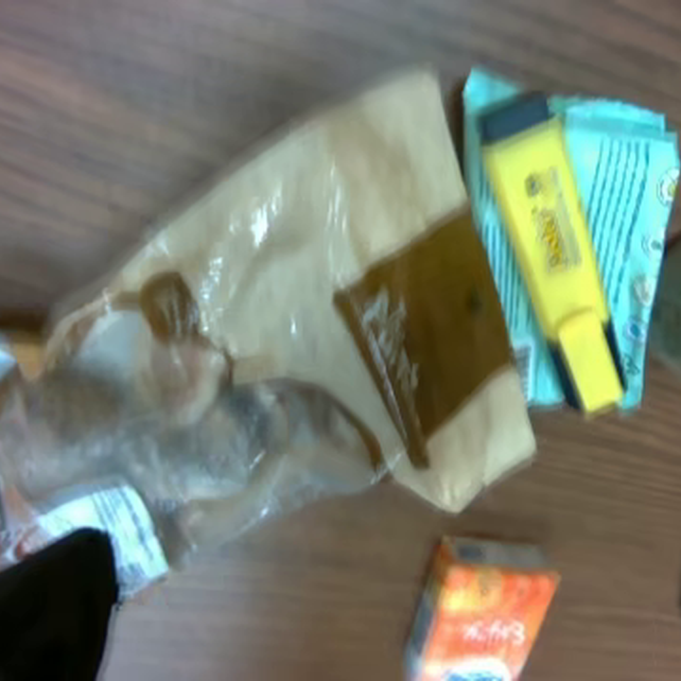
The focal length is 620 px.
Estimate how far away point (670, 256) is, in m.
0.242
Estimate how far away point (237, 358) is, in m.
0.200
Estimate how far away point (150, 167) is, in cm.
20.5
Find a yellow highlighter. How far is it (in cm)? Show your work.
Position in the image: (530, 171)
Endpoints: (518, 265), (592, 246)
Size in the image = sqrt((592 - 518)**2 + (265 - 246)**2) = 76 px
Physical size ~ 2.5 cm
Depth = focal length * physical size / size in the image = 620 * 2.5 / 76 = 20.4 cm
